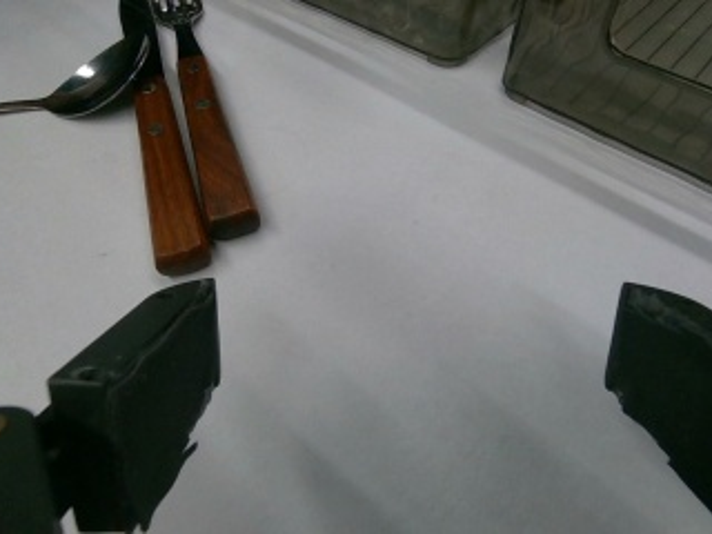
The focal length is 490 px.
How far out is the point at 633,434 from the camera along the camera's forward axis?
0.115m

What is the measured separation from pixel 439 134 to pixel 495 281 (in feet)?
0.225

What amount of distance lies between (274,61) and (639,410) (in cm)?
19.8

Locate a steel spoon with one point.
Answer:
(90, 87)

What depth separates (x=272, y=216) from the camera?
161 mm

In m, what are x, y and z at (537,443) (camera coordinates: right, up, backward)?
(0.043, -0.042, -0.115)

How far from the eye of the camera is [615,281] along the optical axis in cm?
14.1

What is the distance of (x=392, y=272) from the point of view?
0.478 ft

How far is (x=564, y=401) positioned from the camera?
12.1cm

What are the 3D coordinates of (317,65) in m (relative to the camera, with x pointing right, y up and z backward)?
(-0.017, 0.089, -0.213)

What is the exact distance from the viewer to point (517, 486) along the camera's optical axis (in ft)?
0.358

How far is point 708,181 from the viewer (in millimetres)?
161

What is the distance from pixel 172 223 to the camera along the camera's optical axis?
0.147 metres

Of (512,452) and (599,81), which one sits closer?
(512,452)

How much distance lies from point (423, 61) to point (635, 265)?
0.411ft

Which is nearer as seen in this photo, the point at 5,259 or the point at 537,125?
the point at 5,259

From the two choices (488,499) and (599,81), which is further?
(599,81)

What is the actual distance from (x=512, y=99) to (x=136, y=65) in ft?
0.488
